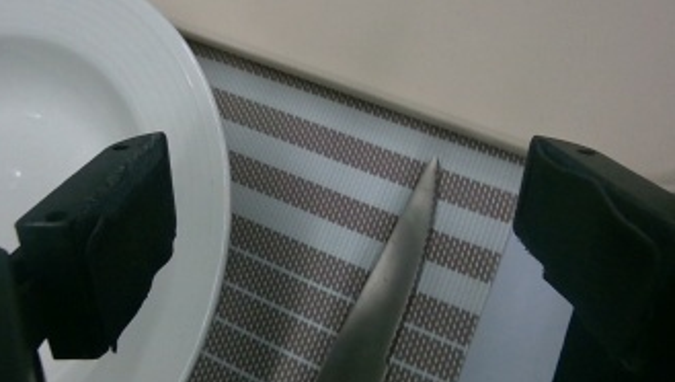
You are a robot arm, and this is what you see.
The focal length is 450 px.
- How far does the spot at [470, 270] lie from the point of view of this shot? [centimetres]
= 15.9
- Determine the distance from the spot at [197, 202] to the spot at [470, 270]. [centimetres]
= 9.6
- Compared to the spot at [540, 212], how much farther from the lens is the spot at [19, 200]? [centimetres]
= 7.1
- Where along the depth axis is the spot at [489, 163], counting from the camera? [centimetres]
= 16.9
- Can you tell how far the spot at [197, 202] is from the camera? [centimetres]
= 14.1
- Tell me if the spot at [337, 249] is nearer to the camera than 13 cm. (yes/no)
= No
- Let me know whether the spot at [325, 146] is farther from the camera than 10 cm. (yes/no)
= Yes
